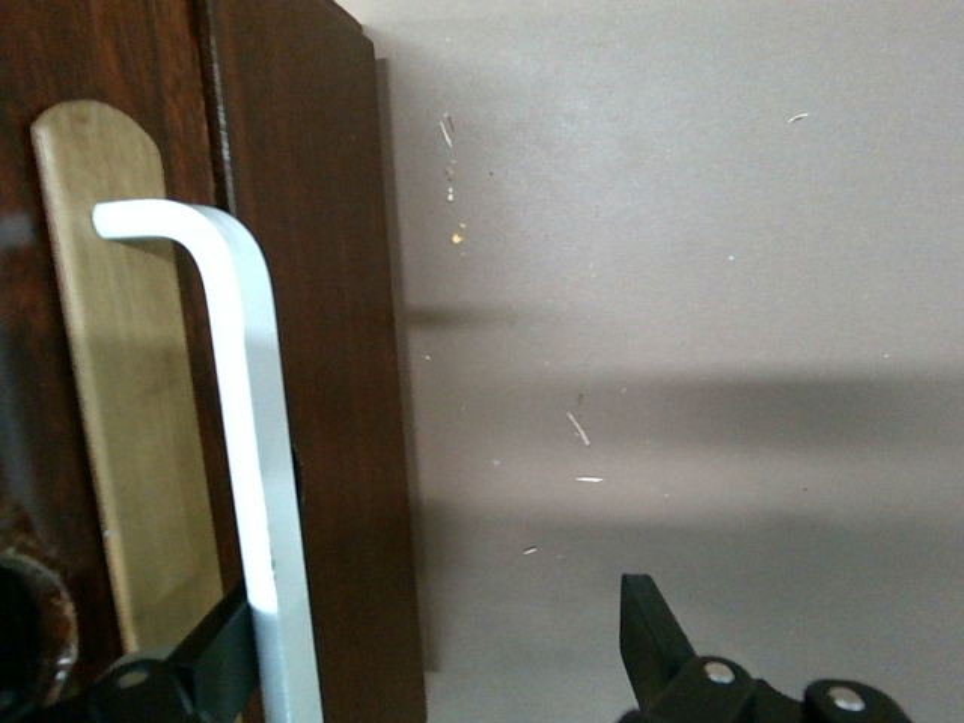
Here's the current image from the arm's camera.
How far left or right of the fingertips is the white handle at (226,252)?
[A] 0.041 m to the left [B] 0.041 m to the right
A
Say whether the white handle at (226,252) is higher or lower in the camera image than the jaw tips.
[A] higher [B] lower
A
